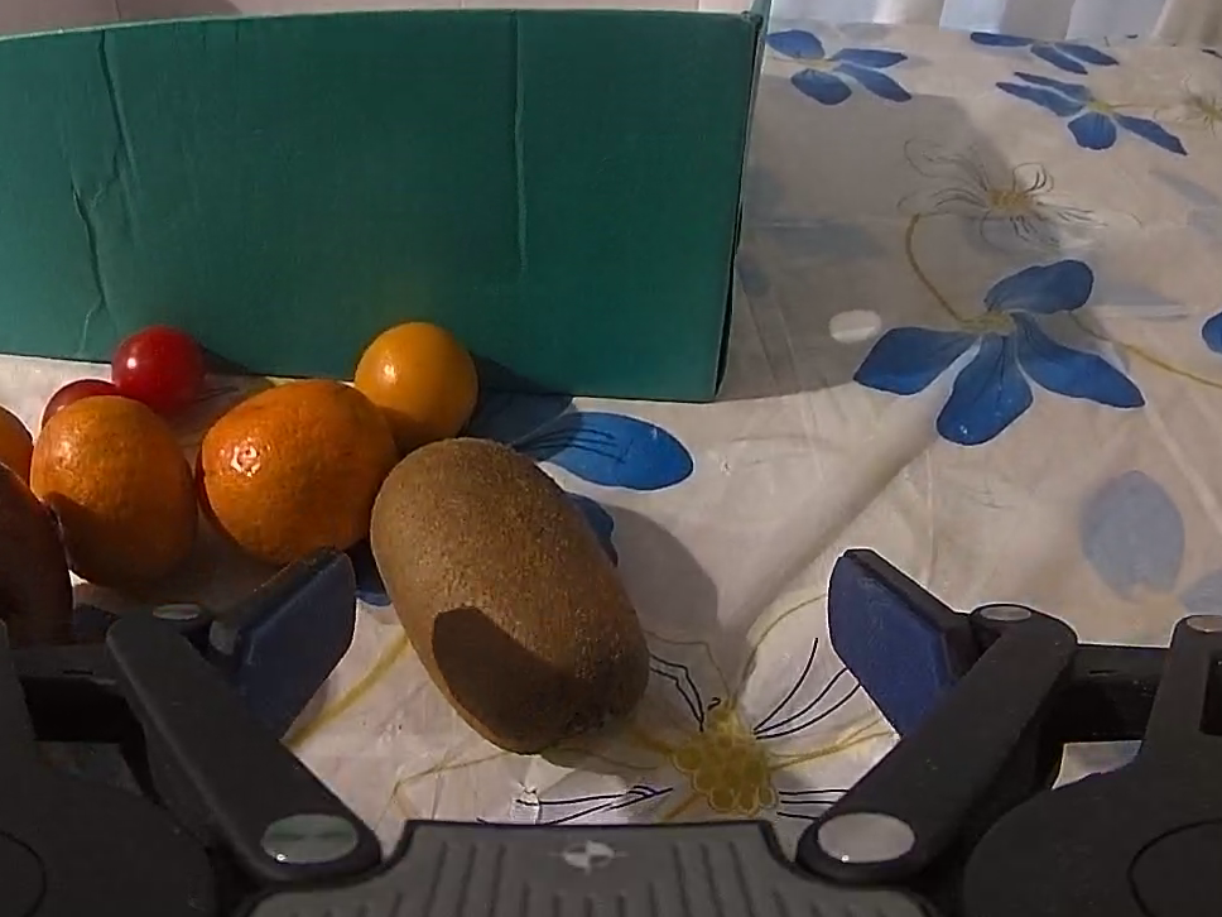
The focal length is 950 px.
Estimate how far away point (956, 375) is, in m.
0.262
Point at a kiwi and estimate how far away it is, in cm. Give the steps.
Location: (508, 598)
Opposite edges: (413, 647), (598, 538)
Size in pixels = sqrt((598 - 413)**2 + (647 - 538)**2) = 215 px
Actual size ~ 4.1 cm
Distance from the camera = focal length * actual size / size in pixels = 950 * 4.1 / 215 = 18.1 cm
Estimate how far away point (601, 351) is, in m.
0.244
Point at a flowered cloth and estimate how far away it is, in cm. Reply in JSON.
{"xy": [1143, 370], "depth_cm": 26.7}
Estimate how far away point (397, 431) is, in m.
0.220
